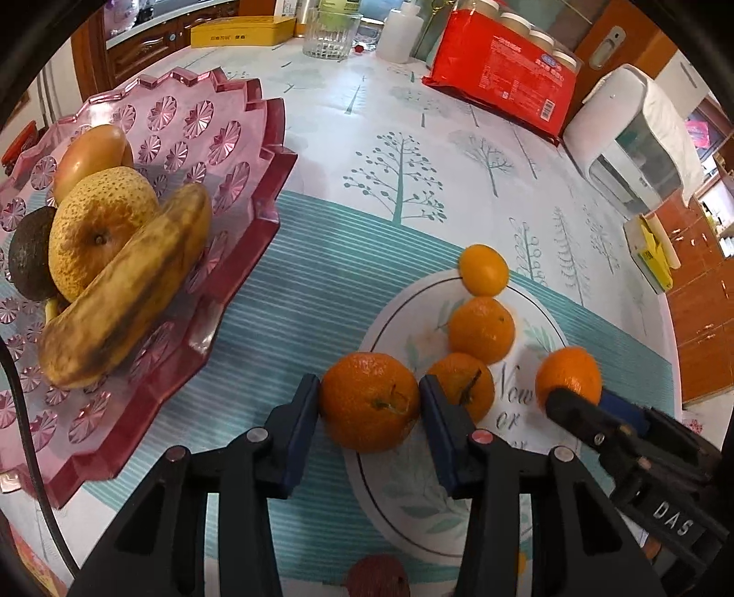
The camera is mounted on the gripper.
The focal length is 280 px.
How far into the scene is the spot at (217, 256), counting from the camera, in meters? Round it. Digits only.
0.09
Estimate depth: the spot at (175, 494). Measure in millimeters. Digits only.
48
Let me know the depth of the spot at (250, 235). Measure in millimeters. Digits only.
80
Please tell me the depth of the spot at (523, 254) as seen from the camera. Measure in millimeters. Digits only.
219
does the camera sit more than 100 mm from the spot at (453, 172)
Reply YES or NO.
YES
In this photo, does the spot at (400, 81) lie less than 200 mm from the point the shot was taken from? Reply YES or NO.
NO
